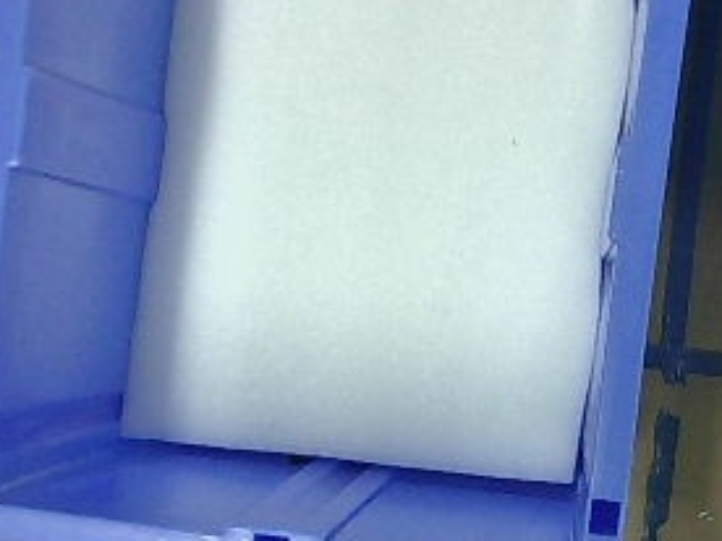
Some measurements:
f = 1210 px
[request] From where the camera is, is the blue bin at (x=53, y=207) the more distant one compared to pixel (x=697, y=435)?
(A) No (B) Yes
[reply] A
